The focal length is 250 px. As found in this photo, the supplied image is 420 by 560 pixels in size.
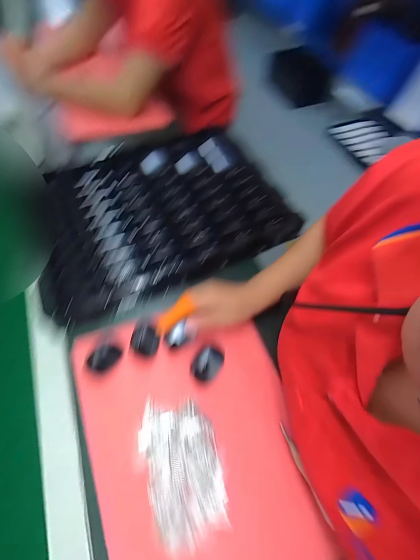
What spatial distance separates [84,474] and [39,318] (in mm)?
215

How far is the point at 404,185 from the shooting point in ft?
0.646

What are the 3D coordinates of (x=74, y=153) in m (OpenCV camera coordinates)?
(-0.314, -0.295, 0.580)

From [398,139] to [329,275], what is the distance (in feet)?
7.283

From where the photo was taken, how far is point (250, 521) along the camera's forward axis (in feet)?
0.923

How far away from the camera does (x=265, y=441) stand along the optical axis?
12.80 inches

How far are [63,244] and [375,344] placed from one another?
465 mm

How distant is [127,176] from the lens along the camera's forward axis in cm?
50.6

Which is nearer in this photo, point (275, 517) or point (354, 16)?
point (275, 517)

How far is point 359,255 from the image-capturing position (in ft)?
0.760

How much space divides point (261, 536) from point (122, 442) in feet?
0.620

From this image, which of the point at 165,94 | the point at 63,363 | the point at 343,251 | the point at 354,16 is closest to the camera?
the point at 343,251

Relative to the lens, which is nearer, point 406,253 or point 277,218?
point 406,253

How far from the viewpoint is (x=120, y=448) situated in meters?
0.313

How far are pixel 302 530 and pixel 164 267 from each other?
0.375 meters

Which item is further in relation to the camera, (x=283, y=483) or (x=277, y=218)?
(x=277, y=218)

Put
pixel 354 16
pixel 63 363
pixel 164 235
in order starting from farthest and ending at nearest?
pixel 354 16
pixel 164 235
pixel 63 363

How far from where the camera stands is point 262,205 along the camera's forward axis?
496 millimetres

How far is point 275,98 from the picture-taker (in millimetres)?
2131

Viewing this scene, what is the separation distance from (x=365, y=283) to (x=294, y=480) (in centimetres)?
25.8

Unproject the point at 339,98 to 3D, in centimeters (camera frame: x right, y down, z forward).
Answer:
(106.2, -148.4, 203.7)

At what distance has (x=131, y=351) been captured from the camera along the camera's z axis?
35.4 cm

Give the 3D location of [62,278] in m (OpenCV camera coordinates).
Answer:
(-0.236, -0.002, 0.398)
